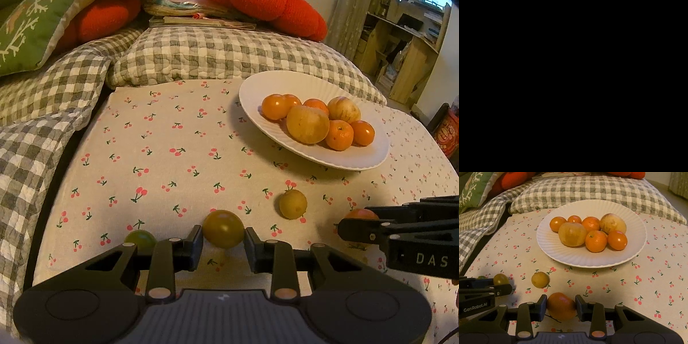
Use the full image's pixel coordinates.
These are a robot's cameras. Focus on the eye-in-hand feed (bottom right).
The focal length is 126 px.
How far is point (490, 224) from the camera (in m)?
0.343
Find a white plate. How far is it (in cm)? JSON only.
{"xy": [636, 248], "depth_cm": 16.8}
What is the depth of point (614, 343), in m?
0.047
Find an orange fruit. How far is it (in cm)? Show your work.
Pixel: (561, 306)
Endpoints: (560, 292), (562, 321)
Span in pixels = sqrt((562 - 560)**2 + (321 - 292)**2) = 29 px
True span ~ 3.2 cm
Depth = focal length * true span / span in pixels = 126 * 3.2 / 29 = 13.9 cm
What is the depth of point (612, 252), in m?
0.191
